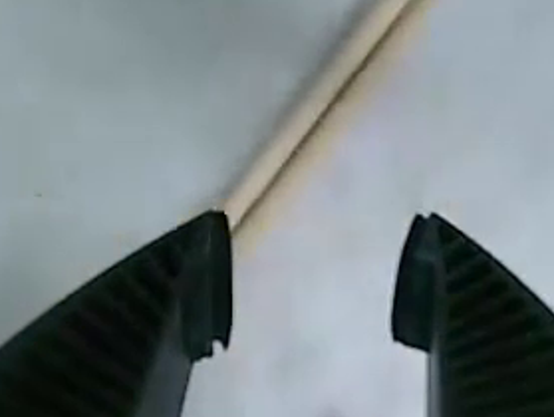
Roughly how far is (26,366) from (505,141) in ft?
0.396

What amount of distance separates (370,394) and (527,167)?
0.059 m

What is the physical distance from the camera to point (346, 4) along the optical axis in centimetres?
19.3

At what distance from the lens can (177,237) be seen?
127 millimetres

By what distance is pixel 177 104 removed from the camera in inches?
7.97

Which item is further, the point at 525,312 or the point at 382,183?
the point at 382,183

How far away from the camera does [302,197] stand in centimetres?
19.9

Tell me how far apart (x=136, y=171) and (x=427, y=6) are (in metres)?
0.075

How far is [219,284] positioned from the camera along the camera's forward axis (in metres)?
0.130

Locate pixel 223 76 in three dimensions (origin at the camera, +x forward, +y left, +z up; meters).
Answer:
(0.200, 0.012, 0.030)

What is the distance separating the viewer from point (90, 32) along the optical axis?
206mm

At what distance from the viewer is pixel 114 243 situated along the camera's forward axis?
0.208m

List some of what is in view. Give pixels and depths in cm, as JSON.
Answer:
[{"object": "single chopstick", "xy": [326, 86], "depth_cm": 19.5}]

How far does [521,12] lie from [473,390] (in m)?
0.111

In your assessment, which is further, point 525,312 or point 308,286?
point 308,286

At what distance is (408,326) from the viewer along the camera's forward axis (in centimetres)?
12.6

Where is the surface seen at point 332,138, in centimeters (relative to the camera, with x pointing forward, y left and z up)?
(19.6, -1.2, 1.5)
